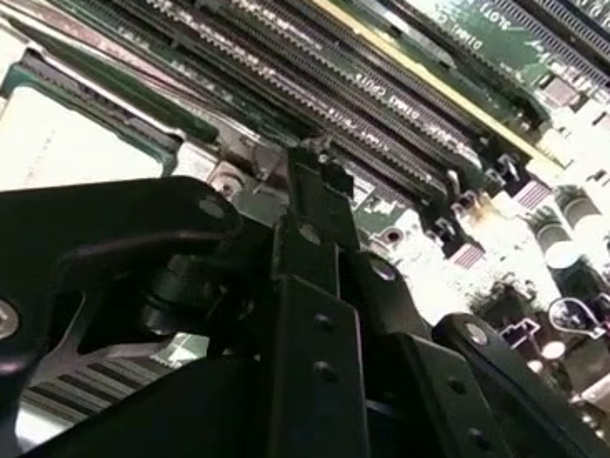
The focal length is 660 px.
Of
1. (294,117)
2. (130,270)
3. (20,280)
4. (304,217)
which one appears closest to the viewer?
(20,280)

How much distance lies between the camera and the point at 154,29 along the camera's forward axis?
138 millimetres

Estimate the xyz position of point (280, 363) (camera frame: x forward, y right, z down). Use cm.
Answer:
(8.2, -0.3, 1.7)

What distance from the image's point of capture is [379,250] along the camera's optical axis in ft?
0.571

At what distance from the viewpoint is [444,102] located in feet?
0.488

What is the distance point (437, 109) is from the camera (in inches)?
5.89

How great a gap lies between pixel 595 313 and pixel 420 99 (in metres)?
0.070

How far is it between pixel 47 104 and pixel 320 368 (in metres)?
0.095

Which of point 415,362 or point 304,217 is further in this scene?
point 304,217

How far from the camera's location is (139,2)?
13.5cm

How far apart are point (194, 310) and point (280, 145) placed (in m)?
0.060

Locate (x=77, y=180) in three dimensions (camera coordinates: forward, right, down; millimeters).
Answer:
(154, -54, -12)

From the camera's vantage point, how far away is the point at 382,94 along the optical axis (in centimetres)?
15.0

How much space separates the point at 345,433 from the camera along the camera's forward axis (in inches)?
3.01

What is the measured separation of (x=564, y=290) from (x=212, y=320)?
0.107m

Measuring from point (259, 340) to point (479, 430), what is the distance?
32 mm

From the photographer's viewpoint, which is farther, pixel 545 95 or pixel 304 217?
pixel 545 95

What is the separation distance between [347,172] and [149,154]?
0.160 feet

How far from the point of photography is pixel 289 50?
0.467 ft

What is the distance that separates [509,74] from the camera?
14.9 centimetres

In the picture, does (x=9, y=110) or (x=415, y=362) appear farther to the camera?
(x=9, y=110)

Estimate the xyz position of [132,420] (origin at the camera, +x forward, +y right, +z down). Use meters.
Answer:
(0.073, -0.019, 0.021)

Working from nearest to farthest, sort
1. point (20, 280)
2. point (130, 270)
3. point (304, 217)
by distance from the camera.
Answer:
point (20, 280)
point (130, 270)
point (304, 217)
